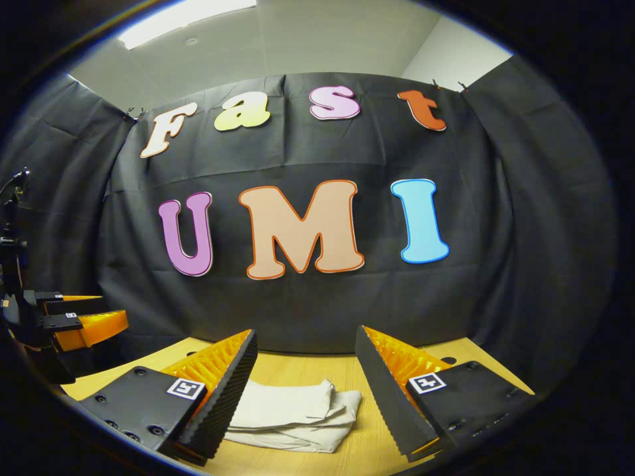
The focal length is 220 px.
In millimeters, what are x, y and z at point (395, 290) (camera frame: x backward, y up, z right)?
(-602, -181, 243)

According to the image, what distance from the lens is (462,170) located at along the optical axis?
0.571 m

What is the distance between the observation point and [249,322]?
65.7 cm

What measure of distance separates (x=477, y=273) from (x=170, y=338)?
1276 millimetres

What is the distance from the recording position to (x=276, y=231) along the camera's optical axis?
0.626 meters

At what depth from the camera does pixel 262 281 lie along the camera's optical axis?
2.101ft

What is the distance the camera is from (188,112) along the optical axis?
2.130 feet

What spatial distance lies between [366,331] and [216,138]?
811 mm

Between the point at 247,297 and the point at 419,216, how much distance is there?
625 millimetres

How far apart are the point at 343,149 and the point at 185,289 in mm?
793

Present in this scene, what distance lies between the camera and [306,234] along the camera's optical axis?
0.632 meters

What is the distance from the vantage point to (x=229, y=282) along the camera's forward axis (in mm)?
640

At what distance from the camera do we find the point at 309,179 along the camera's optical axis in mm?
638

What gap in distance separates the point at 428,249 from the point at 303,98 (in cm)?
74.2

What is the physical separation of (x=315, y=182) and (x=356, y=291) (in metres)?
0.400

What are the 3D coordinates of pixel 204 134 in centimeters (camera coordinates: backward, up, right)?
(-63.3, 45.5, -42.4)

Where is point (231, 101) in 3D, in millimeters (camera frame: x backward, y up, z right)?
(-645, 643, -338)

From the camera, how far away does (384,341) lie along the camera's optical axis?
11.7 centimetres
